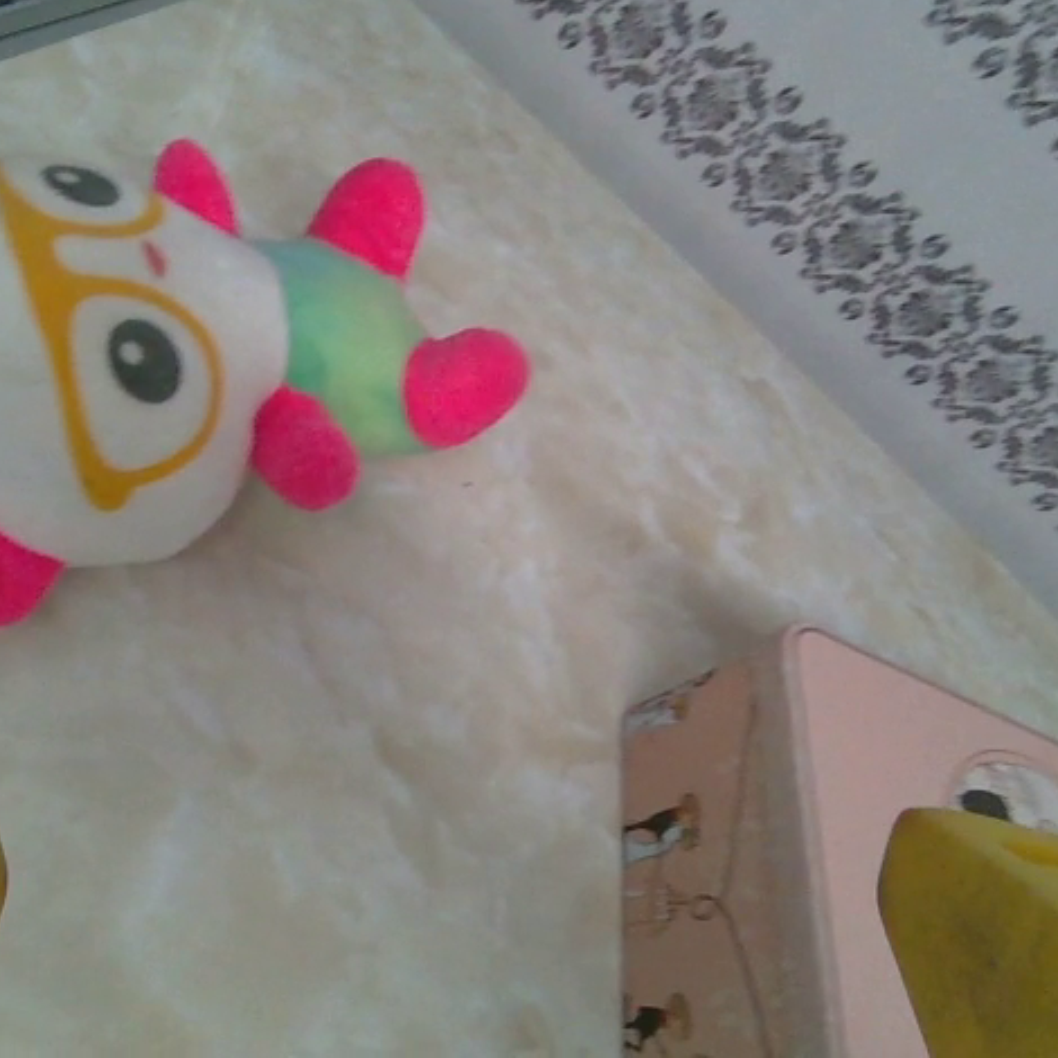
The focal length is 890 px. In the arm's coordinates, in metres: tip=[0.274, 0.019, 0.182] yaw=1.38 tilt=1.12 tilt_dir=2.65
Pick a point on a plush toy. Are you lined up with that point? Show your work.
Plush toy: at (113, 383)
Going straight down, the gripper lands at: (73, 990)
Error right in the image: about -0.035 m, after correcting for the viewing angle (in raw pixels, the point is right of the landing spot)
Error up in the image: about 0.126 m
Image right, in the arm's axes = (cos(yaw), sin(yaw)) = (cos(1.38), sin(1.38)) = (0.190, 0.982)
Image up, in the arm's axes = (-sin(yaw), cos(yaw)) = (-0.982, 0.190)
Move = error right * image right + error up * image up = -0.035 * (0.190, 0.982) + 0.126 * (-0.982, 0.190) = (-0.130, -0.010) m
Target = tip + move = (0.274, 0.019) + (-0.130, -0.010) = (0.144, 0.009) m
Distance to move = sqrt((-0.130)^2 + (-0.010)^2) = 0.130 m
Lined up (within 0.02 m)? 0.130 >= 0.02, so no
